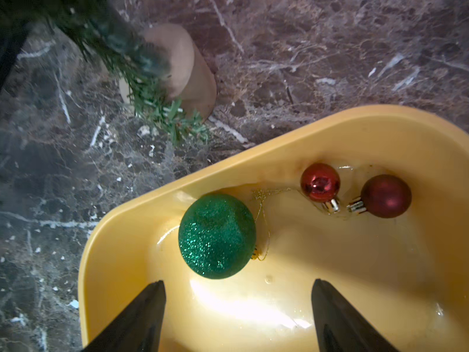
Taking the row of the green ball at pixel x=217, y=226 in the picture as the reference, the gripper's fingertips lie below it.
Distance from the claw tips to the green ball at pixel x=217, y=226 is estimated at 4.2 cm.
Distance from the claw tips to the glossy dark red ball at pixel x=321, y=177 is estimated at 9.4 cm.
